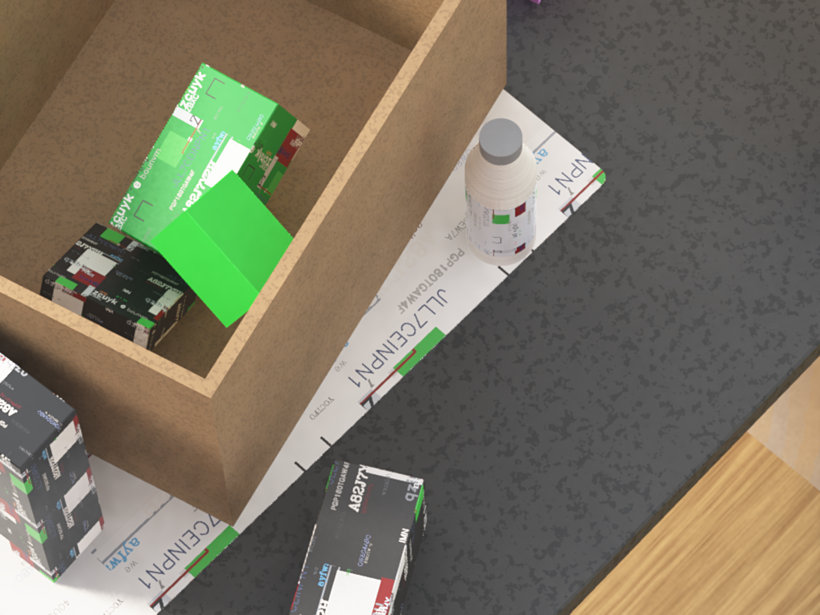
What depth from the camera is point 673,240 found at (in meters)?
2.702

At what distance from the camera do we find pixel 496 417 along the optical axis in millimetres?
2645

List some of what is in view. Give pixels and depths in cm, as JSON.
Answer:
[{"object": "block", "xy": [225, 247], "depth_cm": 252.4}, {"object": "bottle", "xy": [500, 194], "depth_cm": 259.8}]

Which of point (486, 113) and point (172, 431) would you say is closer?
point (172, 431)

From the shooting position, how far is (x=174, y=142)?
2.612 m

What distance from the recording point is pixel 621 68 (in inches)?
108.80

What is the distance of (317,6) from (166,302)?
0.940 ft

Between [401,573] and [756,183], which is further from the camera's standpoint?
[756,183]

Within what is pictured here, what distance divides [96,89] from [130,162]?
67 millimetres

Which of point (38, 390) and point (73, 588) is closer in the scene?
point (38, 390)

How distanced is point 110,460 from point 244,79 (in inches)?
12.53

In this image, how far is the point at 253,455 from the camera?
2.576 m

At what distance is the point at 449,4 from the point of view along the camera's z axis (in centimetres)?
253.6

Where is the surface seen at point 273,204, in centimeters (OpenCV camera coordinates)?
(-9.9, -7.5, 271.7)

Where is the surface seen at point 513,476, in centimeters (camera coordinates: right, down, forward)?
(7.3, 11.9, 262.5)

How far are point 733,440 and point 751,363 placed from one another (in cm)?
5.6

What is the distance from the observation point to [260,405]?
253.4cm

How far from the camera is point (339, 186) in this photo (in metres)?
2.478
